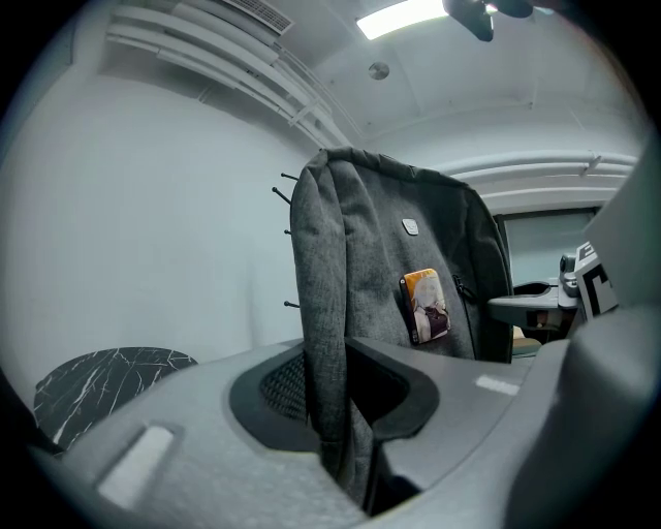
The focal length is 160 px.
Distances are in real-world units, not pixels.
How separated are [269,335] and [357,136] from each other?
8.539 ft

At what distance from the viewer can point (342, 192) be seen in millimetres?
142

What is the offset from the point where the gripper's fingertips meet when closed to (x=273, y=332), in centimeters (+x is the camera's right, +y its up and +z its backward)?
(-50.3, -54.5, -111.7)

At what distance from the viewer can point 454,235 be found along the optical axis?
0.175m

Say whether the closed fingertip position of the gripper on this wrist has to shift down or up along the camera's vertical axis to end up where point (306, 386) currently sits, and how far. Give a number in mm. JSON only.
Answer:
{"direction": "down", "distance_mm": 25}

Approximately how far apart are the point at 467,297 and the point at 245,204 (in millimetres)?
1405

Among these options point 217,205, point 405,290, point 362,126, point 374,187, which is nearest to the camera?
point 405,290

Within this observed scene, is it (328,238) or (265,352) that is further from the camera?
(328,238)

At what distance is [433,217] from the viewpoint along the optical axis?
18.1cm

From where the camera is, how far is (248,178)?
3.770 ft

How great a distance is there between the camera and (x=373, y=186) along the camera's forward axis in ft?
0.532

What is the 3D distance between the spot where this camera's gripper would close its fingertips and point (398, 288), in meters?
0.069

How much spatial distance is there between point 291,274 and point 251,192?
0.824m

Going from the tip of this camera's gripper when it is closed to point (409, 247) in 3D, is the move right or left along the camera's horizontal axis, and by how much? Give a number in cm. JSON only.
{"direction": "right", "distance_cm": 7.5}

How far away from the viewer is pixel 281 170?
4.718 feet

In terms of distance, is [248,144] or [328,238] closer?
[328,238]

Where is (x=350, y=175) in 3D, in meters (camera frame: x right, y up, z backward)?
(0.020, 0.088, -0.144)

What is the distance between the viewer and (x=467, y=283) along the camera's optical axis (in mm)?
160

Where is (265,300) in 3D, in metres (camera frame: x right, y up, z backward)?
(-0.539, -0.313, -1.220)

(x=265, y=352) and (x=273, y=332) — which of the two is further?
(x=273, y=332)

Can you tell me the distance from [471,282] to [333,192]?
0.202 meters

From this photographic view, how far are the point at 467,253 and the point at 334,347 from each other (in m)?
0.208

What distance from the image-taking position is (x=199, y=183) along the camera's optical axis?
83.7cm

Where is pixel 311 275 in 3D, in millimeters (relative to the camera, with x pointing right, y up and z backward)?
(-13, -8, -100)

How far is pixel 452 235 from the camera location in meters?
0.176

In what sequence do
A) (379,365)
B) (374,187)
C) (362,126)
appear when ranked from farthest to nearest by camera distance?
(362,126) → (374,187) → (379,365)

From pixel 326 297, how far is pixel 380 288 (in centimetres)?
5.1
